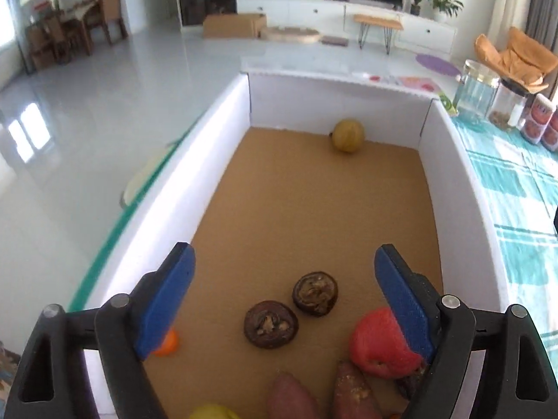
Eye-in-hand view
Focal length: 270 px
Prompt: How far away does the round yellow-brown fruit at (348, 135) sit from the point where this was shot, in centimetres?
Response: 35.7 cm

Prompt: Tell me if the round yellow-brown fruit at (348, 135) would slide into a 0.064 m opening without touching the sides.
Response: yep

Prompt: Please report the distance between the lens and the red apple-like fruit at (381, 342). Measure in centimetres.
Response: 14.4 cm

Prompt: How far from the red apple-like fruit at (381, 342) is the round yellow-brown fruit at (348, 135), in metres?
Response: 0.272 m

